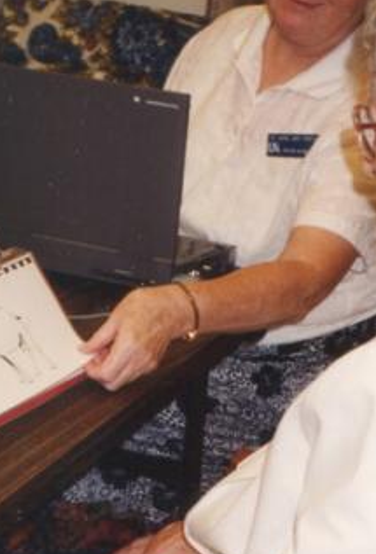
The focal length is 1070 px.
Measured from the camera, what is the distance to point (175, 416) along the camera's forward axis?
2.01 m

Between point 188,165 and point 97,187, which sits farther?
point 188,165

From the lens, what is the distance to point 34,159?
160cm

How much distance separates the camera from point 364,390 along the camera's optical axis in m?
0.88

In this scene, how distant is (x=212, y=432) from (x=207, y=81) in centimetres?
70

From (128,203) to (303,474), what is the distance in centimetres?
64

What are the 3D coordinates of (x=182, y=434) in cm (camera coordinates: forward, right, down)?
(202, -1, 30)

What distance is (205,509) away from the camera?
125cm

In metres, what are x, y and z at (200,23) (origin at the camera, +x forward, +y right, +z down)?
(3.13, 0.04, -0.72)

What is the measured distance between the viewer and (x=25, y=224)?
1.66m

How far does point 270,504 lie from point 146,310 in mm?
488

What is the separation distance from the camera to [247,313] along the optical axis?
64.9 inches

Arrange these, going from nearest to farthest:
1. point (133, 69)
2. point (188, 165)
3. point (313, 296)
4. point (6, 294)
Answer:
point (6, 294) → point (313, 296) → point (188, 165) → point (133, 69)

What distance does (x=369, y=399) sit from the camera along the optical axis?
2.88ft

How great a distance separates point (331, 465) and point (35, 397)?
511 millimetres

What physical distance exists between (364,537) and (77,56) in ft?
8.41

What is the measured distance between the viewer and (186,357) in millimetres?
1548

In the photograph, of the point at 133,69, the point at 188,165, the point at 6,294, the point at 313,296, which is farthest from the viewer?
the point at 133,69

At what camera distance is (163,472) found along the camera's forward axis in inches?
79.6

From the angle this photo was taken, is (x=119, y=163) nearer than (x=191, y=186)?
Yes

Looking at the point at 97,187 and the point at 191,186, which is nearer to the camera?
the point at 97,187

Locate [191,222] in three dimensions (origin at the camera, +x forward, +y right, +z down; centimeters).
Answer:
(206, 1, -10)

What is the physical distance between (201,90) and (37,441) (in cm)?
109
